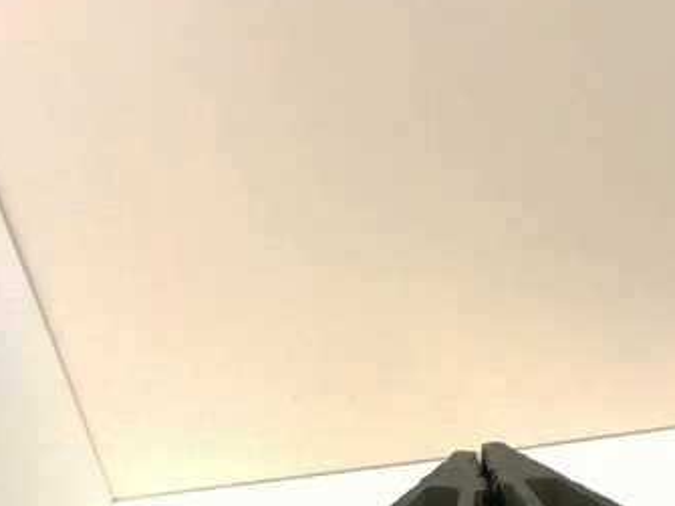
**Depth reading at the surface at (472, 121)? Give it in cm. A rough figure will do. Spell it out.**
fifty-four centimetres

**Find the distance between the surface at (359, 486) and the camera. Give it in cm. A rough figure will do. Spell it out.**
sixty-three centimetres

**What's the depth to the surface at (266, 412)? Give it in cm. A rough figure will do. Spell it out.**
sixty-three centimetres

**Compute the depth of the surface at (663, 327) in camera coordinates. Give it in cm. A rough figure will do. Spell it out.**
fifty-nine centimetres

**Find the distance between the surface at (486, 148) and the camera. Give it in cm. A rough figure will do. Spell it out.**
fifty-four centimetres

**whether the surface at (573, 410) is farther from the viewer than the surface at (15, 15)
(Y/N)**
Y

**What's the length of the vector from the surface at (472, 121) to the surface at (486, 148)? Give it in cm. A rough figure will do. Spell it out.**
two centimetres

